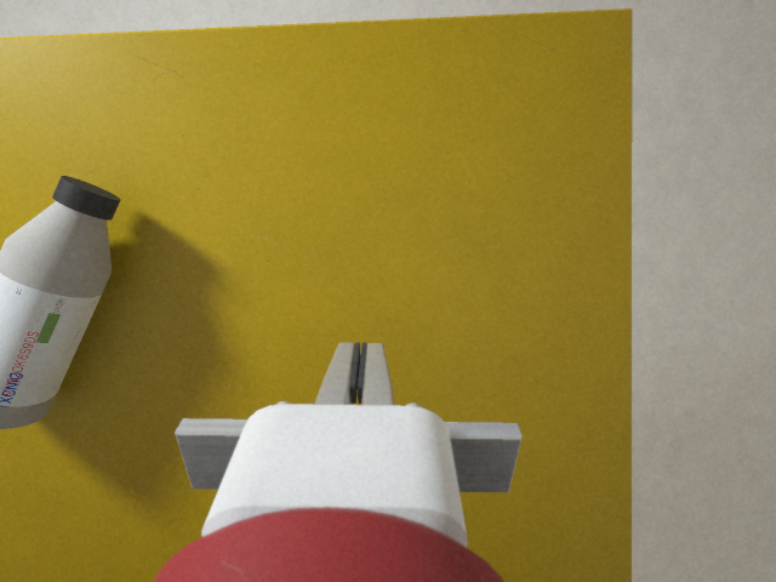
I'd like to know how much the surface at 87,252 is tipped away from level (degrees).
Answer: 60°
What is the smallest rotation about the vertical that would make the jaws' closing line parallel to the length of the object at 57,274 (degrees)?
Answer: 64°
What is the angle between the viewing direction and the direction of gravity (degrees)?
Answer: 12°
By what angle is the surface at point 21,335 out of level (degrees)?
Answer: 21°
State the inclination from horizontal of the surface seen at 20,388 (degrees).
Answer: 42°
